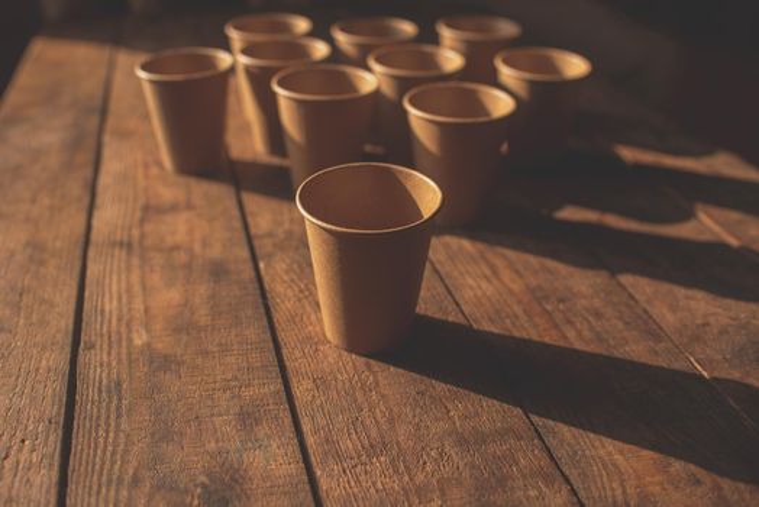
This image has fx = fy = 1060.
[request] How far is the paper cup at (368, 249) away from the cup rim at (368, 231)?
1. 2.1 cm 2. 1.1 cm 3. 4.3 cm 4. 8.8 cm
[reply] 2
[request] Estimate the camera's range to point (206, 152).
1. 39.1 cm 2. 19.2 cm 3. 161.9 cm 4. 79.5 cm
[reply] 4
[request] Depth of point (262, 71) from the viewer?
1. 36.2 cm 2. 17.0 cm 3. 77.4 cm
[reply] 3
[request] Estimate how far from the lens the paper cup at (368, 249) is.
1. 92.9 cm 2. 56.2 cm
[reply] 2
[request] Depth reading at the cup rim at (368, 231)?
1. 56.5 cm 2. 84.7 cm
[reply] 1
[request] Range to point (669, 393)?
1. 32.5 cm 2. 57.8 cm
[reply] 2
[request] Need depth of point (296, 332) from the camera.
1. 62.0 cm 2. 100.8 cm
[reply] 1
